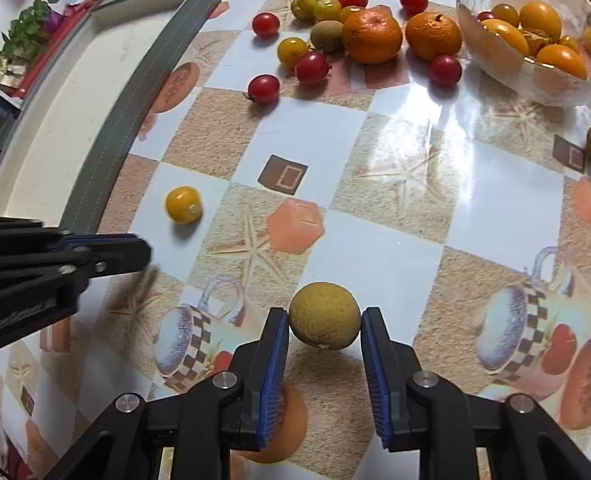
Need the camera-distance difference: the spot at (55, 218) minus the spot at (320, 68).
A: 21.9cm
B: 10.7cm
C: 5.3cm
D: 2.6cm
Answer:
C: 5.3cm
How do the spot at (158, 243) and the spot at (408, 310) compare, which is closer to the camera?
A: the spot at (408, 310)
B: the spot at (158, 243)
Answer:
A: the spot at (408, 310)
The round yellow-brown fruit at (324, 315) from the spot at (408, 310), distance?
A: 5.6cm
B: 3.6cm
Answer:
A: 5.6cm
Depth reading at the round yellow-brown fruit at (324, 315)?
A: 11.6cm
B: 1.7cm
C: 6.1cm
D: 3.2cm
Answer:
A: 11.6cm
